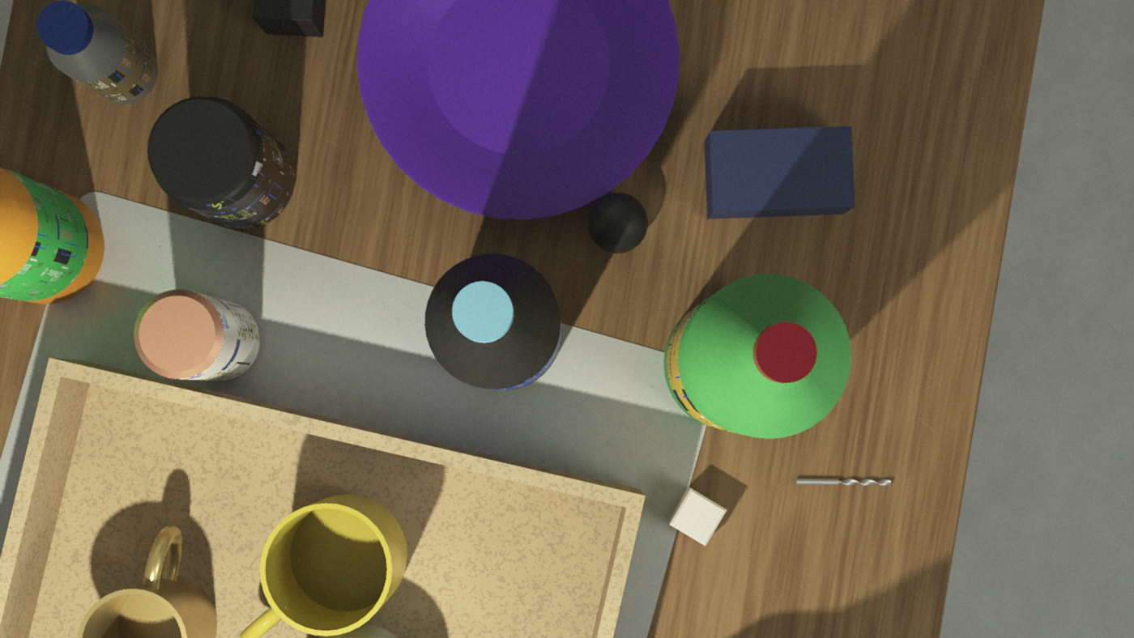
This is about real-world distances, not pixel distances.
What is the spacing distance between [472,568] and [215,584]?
169 millimetres

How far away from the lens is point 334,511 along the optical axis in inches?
46.45

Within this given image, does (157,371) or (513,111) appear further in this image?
(513,111)

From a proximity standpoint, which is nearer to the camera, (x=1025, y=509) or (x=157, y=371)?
(x=157, y=371)

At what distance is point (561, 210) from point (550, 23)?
0.13m

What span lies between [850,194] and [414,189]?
28.7cm

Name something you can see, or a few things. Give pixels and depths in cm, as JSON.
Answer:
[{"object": "ball", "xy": [617, 223], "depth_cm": 115.6}]

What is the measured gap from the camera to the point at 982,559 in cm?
211.8

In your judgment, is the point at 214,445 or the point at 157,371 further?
the point at 214,445

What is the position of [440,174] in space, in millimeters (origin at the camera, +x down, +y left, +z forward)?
(-95, 83, 1179)

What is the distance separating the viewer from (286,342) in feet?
3.91

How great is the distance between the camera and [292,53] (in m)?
1.20

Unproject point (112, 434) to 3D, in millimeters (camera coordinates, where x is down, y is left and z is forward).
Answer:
(76, 300, 1186)

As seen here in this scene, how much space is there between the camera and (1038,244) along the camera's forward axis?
213.4cm

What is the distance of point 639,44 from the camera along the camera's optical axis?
3.898ft

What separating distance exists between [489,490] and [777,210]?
0.862 ft

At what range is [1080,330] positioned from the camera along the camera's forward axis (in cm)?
213.0

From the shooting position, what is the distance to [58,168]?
47.16 inches
